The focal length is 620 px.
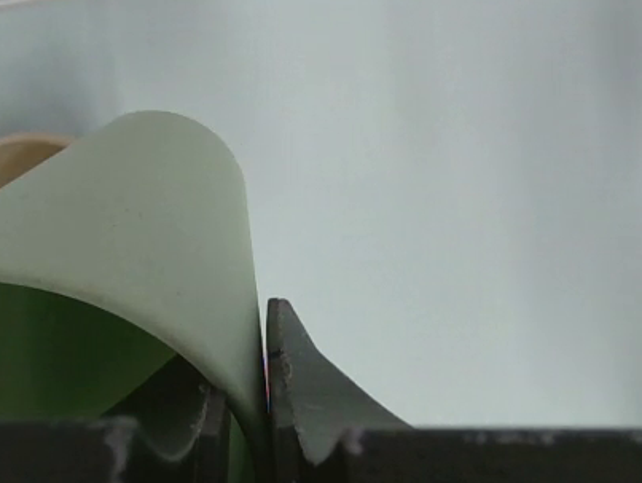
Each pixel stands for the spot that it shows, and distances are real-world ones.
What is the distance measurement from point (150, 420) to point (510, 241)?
36.8 centimetres

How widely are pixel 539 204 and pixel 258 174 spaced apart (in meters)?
0.18

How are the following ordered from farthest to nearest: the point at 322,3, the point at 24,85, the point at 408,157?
the point at 408,157 > the point at 322,3 > the point at 24,85

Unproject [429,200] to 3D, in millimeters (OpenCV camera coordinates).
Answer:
(67, -26, 397)

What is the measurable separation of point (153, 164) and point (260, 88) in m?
0.22

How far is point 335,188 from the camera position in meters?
0.38

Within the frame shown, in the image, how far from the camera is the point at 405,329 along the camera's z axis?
411mm

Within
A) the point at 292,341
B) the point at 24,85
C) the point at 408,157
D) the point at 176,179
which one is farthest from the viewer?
the point at 408,157

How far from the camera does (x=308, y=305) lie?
39.3 centimetres

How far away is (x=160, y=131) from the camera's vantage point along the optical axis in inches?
7.21

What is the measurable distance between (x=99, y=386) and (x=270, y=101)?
0.24m

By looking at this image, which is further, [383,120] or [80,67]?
[383,120]

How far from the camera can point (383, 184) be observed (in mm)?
389

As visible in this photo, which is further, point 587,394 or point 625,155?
point 587,394

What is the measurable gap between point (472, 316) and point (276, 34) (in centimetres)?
21.9

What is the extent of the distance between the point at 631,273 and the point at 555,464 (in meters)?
0.45

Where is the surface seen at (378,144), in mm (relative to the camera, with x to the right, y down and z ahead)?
(34, -59, 383)

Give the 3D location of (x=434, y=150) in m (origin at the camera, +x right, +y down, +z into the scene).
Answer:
(0.069, -0.056, 0.392)

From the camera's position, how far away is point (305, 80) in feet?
1.20

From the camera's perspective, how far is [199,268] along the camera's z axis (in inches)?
4.52

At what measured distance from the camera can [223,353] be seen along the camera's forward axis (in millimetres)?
95

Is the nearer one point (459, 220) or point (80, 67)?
point (80, 67)

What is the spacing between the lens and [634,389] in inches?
18.11
